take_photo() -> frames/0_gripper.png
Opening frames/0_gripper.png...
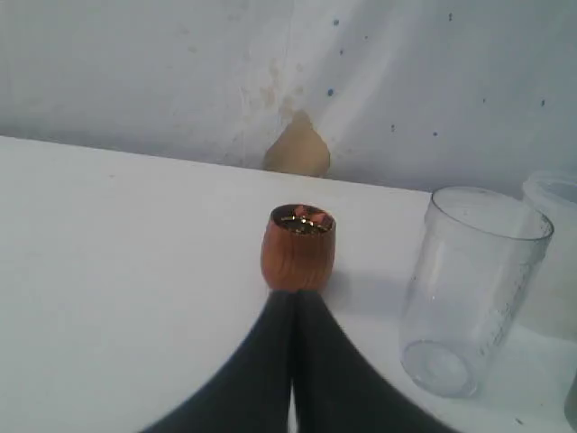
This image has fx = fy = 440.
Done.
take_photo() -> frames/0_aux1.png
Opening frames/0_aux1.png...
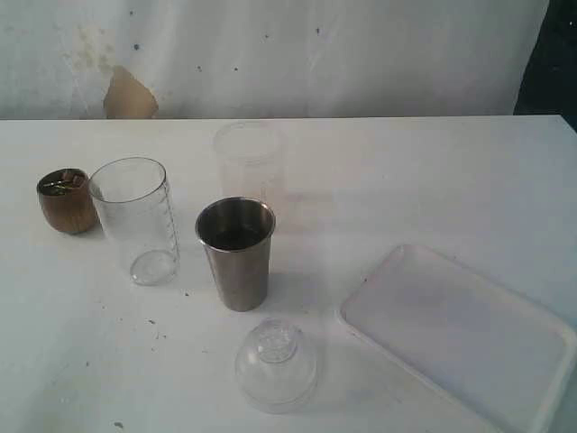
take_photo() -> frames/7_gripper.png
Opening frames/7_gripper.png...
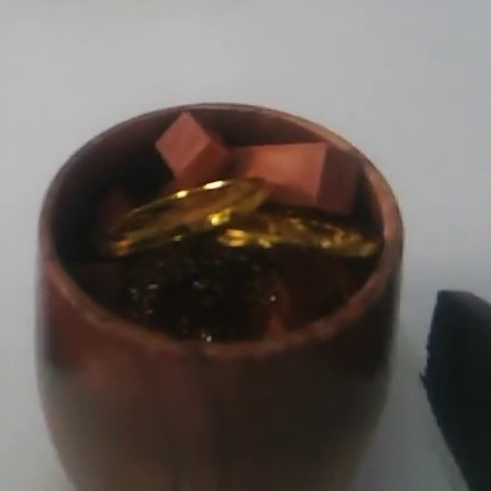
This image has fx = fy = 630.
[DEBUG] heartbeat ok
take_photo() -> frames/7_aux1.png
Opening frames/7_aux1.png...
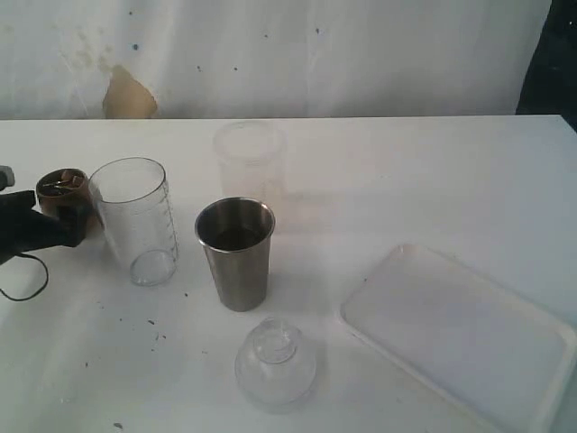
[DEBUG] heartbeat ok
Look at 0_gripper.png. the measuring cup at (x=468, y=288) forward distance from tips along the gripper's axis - 164mm
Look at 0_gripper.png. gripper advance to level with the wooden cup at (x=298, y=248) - 262mm
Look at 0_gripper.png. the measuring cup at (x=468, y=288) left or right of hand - right
